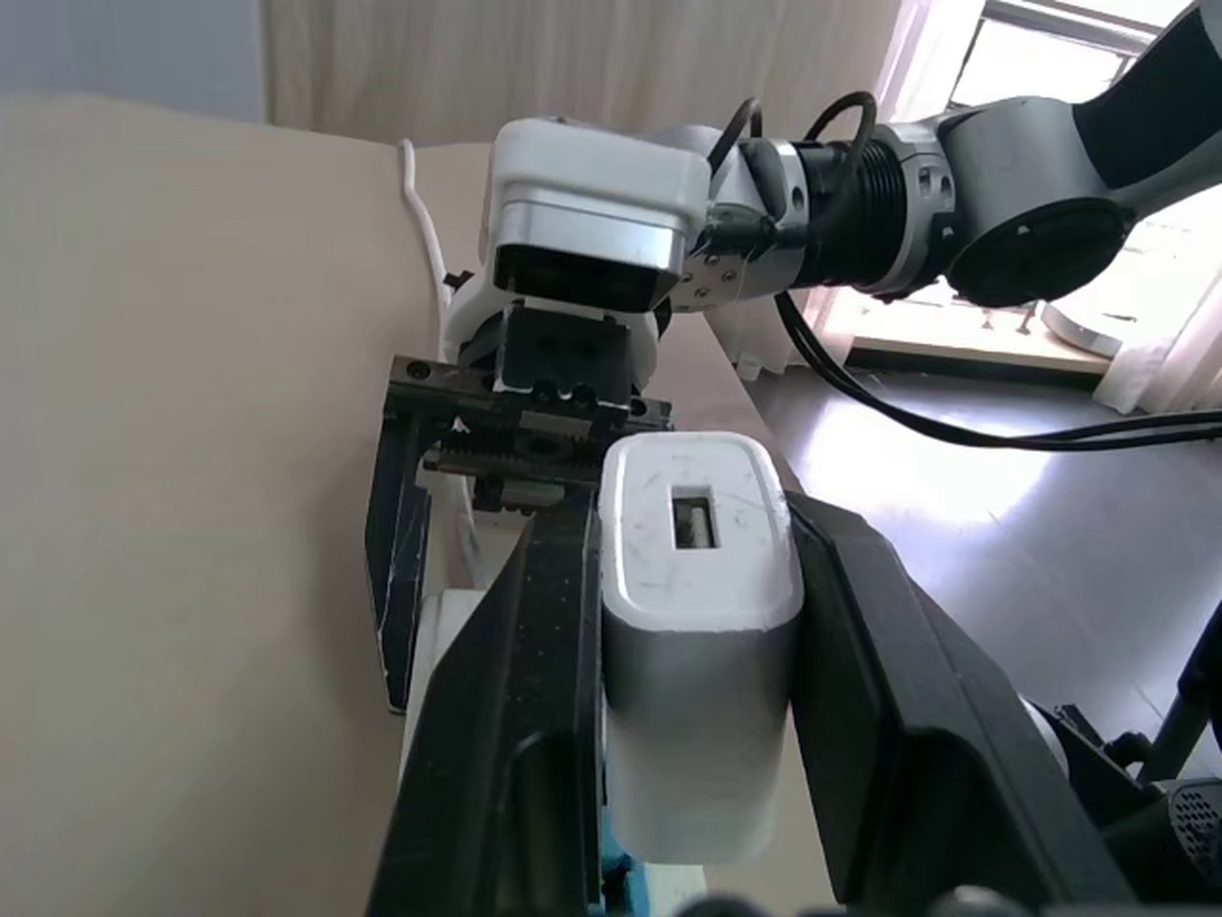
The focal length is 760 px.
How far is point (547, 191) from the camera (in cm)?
15.2
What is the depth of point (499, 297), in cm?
20.6
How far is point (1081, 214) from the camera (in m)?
0.28
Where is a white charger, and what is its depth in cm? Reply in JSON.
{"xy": [699, 658], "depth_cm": 7.9}
